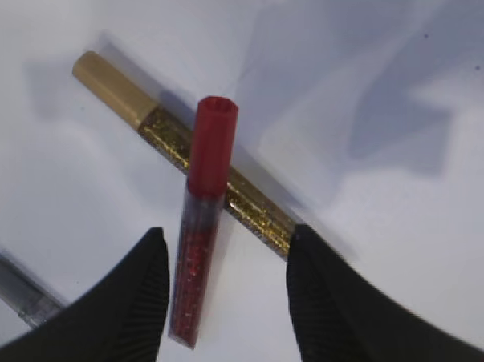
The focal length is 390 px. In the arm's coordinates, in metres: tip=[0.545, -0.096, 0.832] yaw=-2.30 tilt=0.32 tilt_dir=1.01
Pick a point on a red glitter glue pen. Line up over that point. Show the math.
Red glitter glue pen: at (201, 217)
Spot straight below the gripper: (248, 187)
Error right in the picture ~ -0.014 m
Error up in the picture ~ -0.007 m
Picture right, in the arm's axes = (cos(yaw), sin(yaw)) = (cos(-2.30), sin(-2.30)) = (-0.666, -0.746)
Picture up, in the arm's axes = (-sin(yaw), cos(yaw)) = (0.746, -0.666)
Move = error right * picture right + error up * picture up = -0.014 * (-0.666, -0.746) + (-0.007) * (0.746, -0.666) = (0.004, 0.015) m
Goal = tip + move = (0.545, -0.096) + (0.004, 0.015) = (0.549, -0.081) m
Distance to move = sqrt(0.004**2 + 0.015**2) = 0.016 m
Lined up to begin with (within 0.02 m)? 0.016 < 0.02, so yes
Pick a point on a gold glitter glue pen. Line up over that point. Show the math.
Gold glitter glue pen: at (180, 141)
Spot straight below the gripper: (248, 187)
Error right in the picture ~ -0.026 m
Error up in the picture ~ 0.016 m
Picture right, in the arm's axes = (cos(yaw), sin(yaw)) = (cos(-2.30), sin(-2.30)) = (-0.666, -0.746)
Picture up, in the arm's axes = (-sin(yaw), cos(yaw)) = (0.746, -0.666)
Move = error right * picture right + error up * picture up = -0.026 * (-0.666, -0.746) + 0.016 * (0.746, -0.666) = (0.029, 0.009) m
Goal = tip + move = (0.545, -0.096) + (0.029, 0.009) = (0.574, -0.087) m
Distance to move = sqrt(0.029**2 + 0.009**2) = 0.030 m
Lined up to begin with (within 0.02 m)? 0.030 >= 0.02, so no
